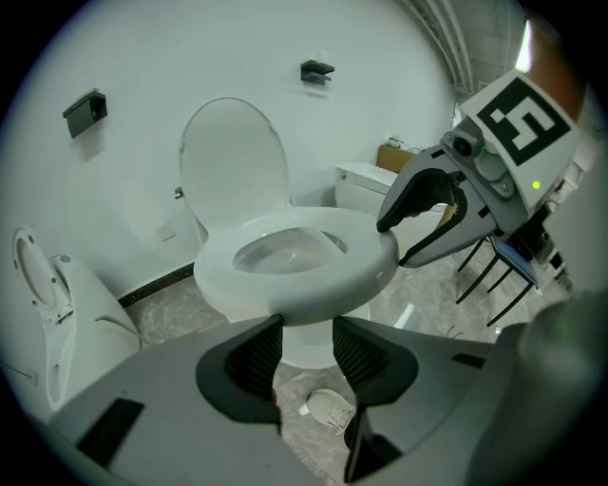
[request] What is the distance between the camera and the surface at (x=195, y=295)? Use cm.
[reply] Estimated at 67.8cm.
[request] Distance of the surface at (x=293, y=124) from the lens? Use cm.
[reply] Approximately 67.4cm.
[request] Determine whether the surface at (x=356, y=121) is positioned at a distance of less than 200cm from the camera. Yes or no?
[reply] yes
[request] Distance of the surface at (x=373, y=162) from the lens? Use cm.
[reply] Around 121.1cm.
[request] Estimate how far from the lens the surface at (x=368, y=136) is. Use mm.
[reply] 993mm from the camera.
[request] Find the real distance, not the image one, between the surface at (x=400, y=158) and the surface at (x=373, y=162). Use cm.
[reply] Best guess: 25.6cm.
